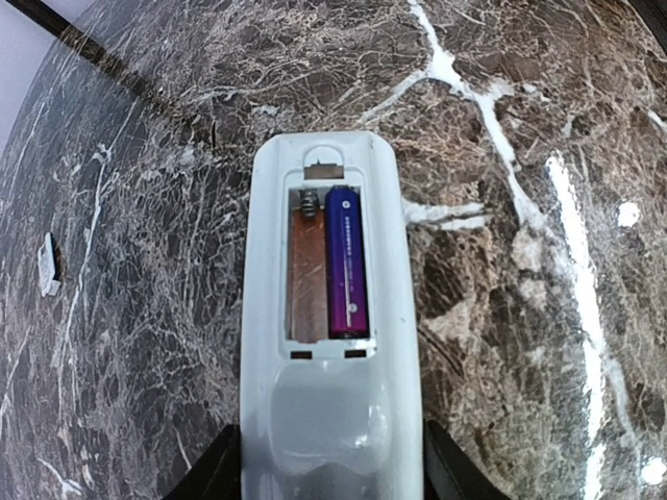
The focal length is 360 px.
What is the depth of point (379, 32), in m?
0.150
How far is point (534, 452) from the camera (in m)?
0.087
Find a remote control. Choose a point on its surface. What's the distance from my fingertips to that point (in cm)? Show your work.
Where the fingertips would meet: pixel (333, 440), depth ≈ 9.2 cm
Remote control: pixel (334, 418), depth ≈ 8.2 cm
Ahead = object depth - fingertip depth = 8.2 - 9.2 = -1.0 cm
Right of the fingertips ≈ 0.0 cm
Down from the fingertips ≈ -1.3 cm
Distance = √(ahead² + right² + down²) = √((-1.0)² + 0.0² + (-1.3)²) = 1.6 cm
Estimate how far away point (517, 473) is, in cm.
8.7
